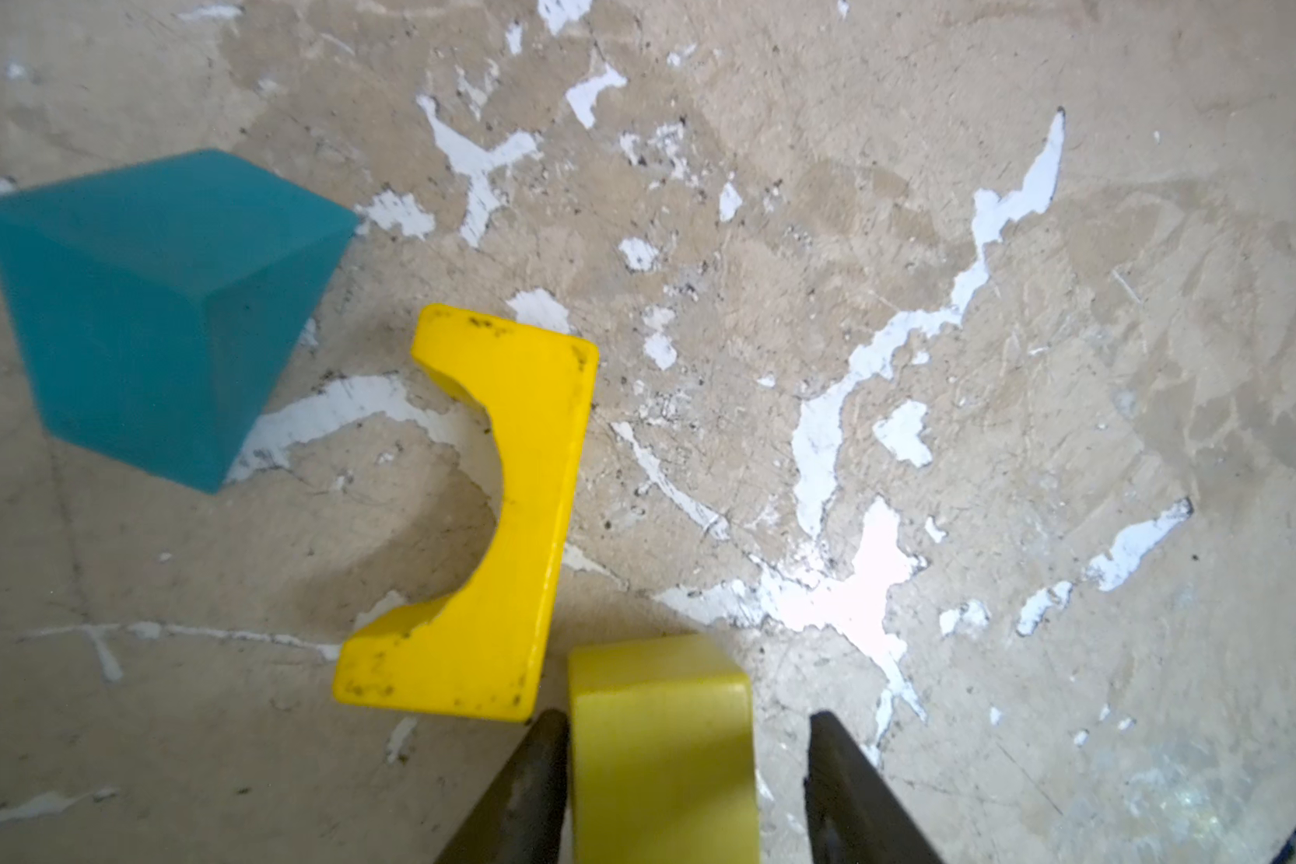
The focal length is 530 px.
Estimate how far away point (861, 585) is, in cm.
12.7
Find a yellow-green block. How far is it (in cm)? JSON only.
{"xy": [660, 763], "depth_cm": 8.3}
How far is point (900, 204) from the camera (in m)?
0.140
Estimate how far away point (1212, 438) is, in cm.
15.8
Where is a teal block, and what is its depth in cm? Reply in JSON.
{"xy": [163, 310], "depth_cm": 7.7}
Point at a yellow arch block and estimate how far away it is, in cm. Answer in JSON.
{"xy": [510, 515], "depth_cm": 8.3}
